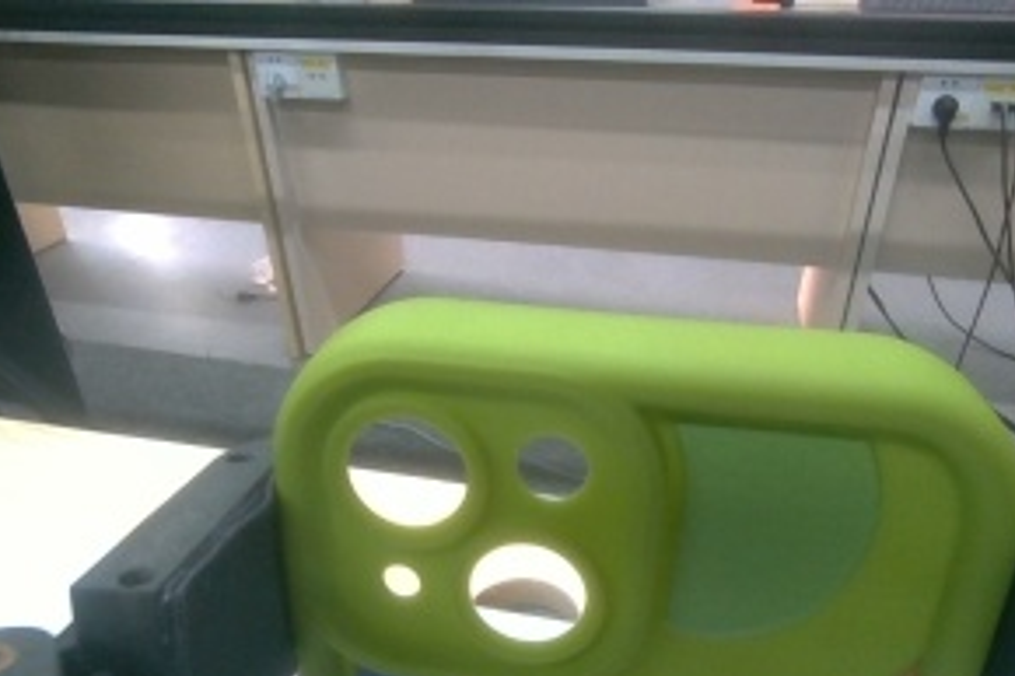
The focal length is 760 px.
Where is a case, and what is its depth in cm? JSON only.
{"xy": [677, 579], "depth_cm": 8.2}
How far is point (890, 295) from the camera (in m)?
1.681
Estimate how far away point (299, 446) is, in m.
0.081
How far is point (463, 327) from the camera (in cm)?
7.9
